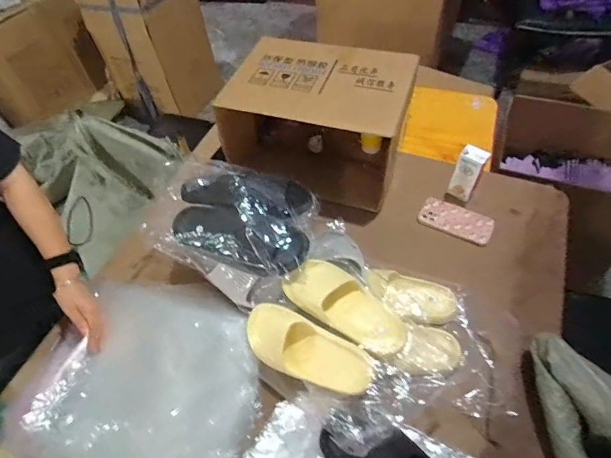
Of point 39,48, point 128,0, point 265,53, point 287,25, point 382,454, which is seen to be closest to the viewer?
point 382,454

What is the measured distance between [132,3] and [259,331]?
1526mm

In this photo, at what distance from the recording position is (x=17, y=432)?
2.160ft

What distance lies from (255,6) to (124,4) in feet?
3.168

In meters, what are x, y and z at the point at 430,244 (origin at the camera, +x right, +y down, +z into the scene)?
(0.287, 0.034, 0.888)

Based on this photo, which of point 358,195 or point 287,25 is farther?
point 287,25

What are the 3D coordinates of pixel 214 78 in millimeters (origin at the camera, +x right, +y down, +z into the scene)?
(-458, -763, 1964)

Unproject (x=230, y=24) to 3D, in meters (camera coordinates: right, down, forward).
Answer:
(-0.452, -1.244, 2.357)

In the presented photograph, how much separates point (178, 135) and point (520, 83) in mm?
1620

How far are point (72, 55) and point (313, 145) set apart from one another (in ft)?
5.187

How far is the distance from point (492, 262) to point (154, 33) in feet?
5.281

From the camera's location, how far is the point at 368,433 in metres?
0.489

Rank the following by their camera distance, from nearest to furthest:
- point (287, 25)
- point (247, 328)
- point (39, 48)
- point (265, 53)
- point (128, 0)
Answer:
point (247, 328) < point (265, 53) < point (128, 0) < point (39, 48) < point (287, 25)

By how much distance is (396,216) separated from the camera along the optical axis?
90.5 centimetres

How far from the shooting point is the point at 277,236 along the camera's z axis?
2.260 ft

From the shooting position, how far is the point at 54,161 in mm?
1647

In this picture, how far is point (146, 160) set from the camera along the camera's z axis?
1.201 metres

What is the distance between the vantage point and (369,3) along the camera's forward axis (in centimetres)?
178.0

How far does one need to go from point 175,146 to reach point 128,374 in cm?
68.6

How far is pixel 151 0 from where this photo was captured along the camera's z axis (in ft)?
5.221

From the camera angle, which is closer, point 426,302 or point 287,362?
point 287,362

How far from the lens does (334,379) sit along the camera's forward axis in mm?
638

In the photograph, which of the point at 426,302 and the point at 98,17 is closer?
the point at 426,302
